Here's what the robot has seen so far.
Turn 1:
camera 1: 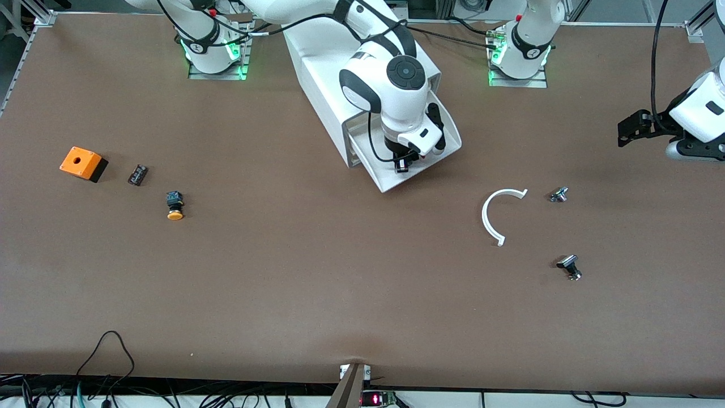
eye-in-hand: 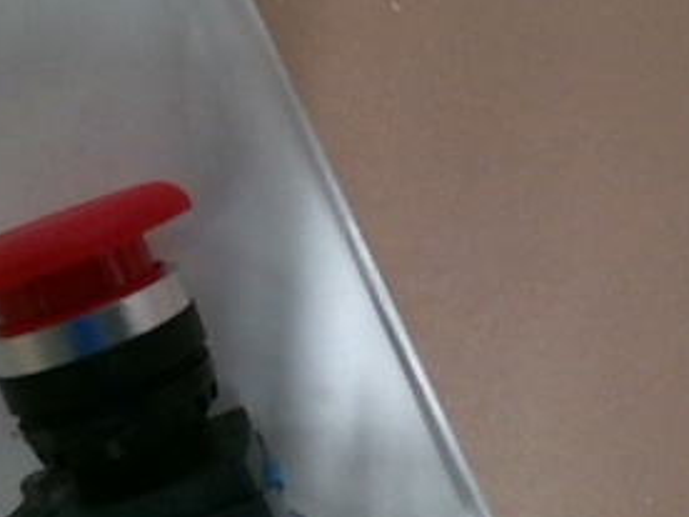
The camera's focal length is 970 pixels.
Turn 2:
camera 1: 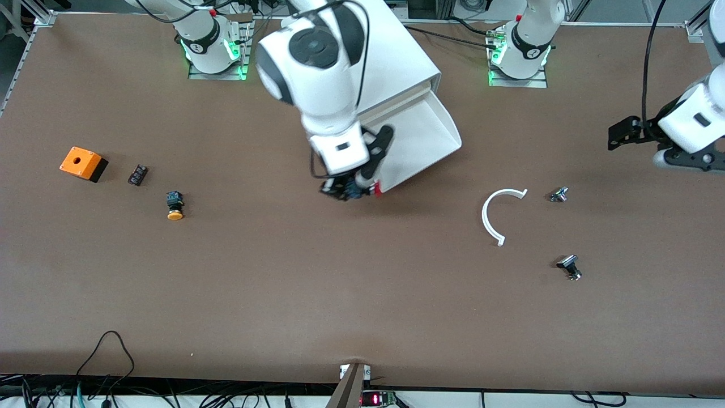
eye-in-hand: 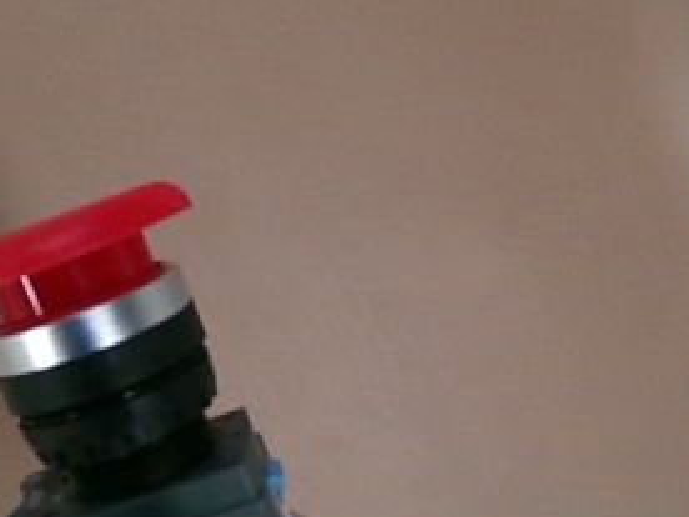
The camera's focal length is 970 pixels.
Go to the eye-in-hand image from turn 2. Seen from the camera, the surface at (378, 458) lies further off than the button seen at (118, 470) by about 0.337 metres.
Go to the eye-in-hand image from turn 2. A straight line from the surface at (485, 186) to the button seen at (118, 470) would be 0.372 metres long.
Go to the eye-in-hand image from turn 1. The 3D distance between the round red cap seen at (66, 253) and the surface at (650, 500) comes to 0.144 metres.
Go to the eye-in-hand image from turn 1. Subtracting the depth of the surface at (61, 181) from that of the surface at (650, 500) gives 0.053 metres.
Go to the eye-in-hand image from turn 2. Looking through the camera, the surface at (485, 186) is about 0.483 metres away.
